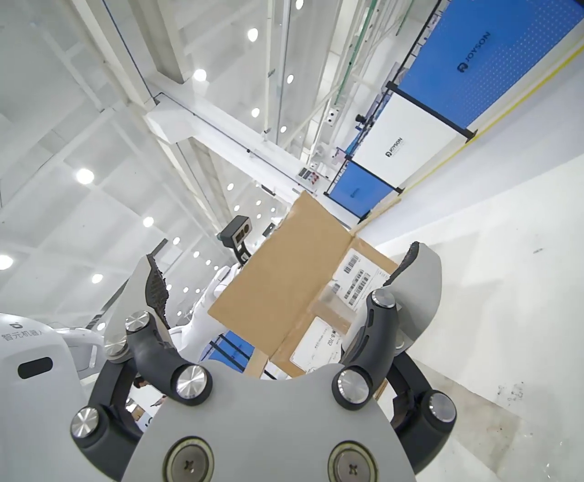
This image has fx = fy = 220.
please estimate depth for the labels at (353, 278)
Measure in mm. 333mm
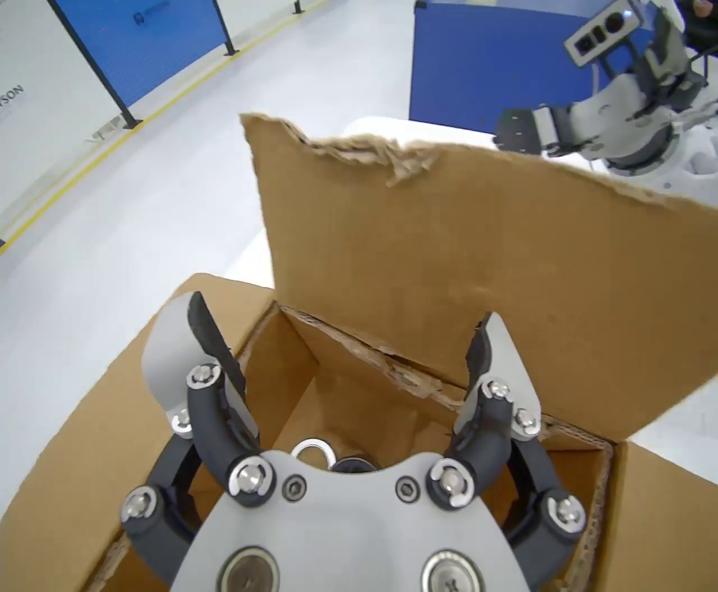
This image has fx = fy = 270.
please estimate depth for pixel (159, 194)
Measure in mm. 1631mm
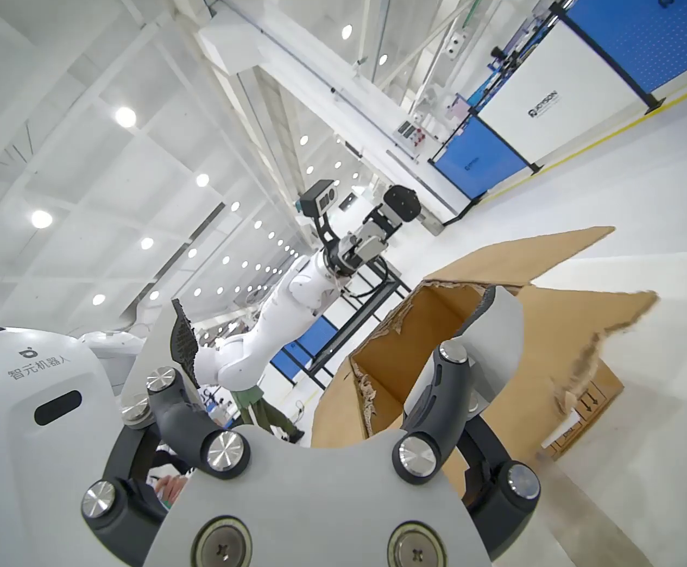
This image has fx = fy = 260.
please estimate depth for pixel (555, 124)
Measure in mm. 2609mm
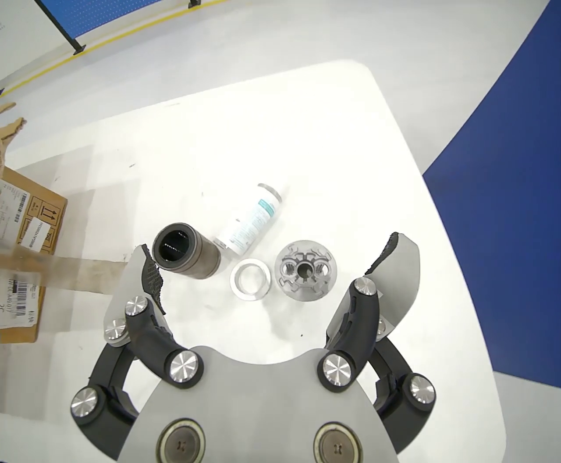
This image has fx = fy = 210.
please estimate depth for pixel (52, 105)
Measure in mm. 1828mm
